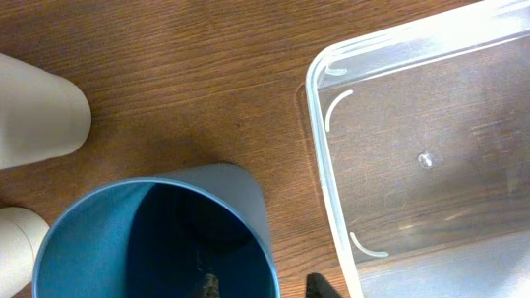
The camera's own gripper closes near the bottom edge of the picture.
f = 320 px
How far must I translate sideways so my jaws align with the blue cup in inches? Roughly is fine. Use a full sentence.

The TCP must translate sideways to align with the blue cup, by 3 inches to the left.

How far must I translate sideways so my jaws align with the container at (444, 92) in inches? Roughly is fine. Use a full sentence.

The TCP must translate sideways to align with the container at (444, 92), by 6 inches to the right.

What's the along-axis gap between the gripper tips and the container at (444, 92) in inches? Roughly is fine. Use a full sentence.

The forward distance from the fingertips along the tool axis to the container at (444, 92) is 8 inches.

